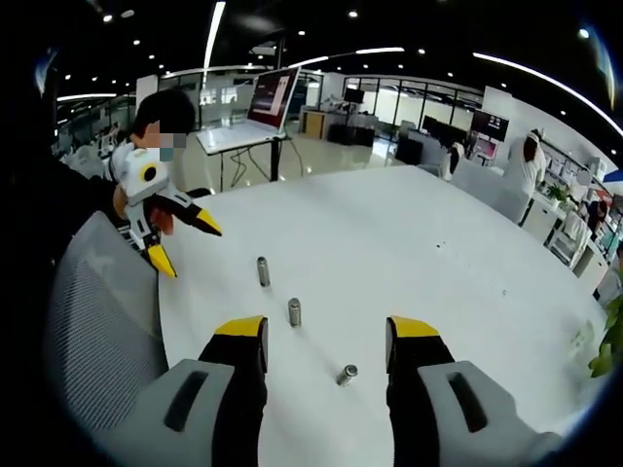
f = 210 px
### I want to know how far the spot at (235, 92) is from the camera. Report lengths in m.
4.265

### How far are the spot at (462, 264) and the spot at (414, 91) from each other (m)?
5.765

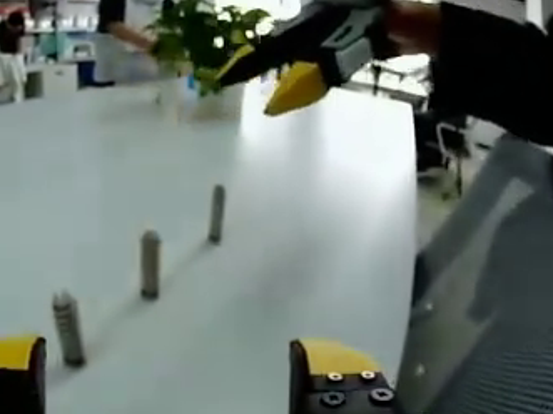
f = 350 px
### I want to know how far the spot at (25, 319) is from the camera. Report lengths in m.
0.205

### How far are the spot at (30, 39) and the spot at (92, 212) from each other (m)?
4.054

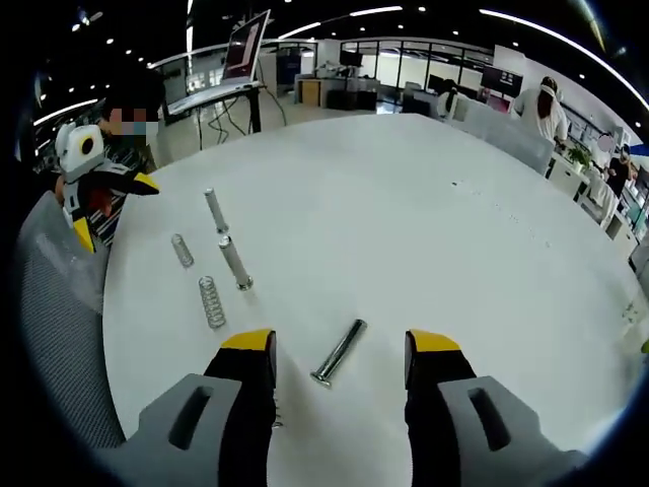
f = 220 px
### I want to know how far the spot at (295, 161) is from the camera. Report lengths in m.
0.388

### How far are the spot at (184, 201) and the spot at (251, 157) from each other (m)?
0.177

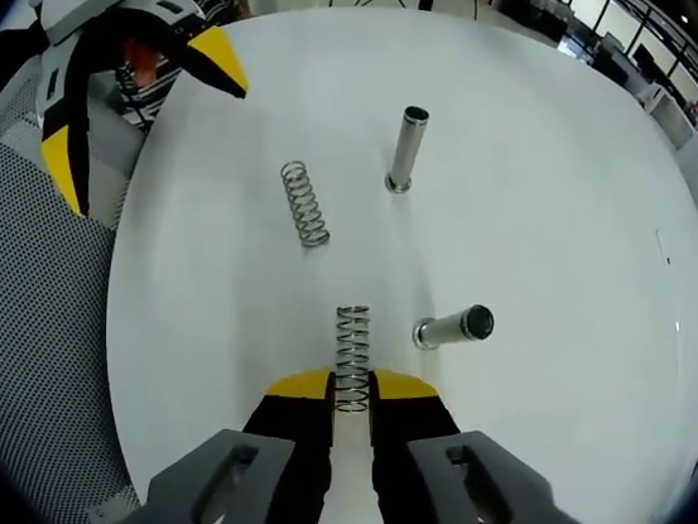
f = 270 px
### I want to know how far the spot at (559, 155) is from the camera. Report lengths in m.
0.182

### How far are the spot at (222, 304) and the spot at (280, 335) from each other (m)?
0.037

